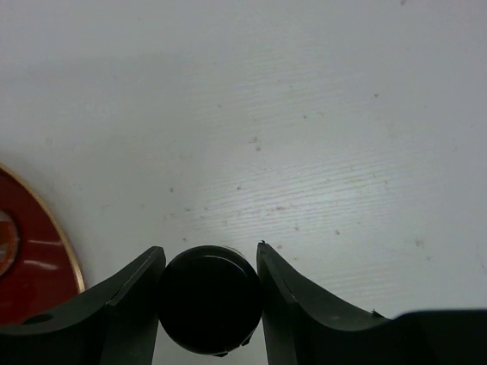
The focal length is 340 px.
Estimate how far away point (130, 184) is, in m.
0.273
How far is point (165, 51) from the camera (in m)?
0.290
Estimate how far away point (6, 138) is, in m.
0.284
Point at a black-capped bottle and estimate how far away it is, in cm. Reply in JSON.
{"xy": [207, 297], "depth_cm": 12.6}
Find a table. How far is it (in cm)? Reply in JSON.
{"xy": [306, 128], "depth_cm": 27.4}
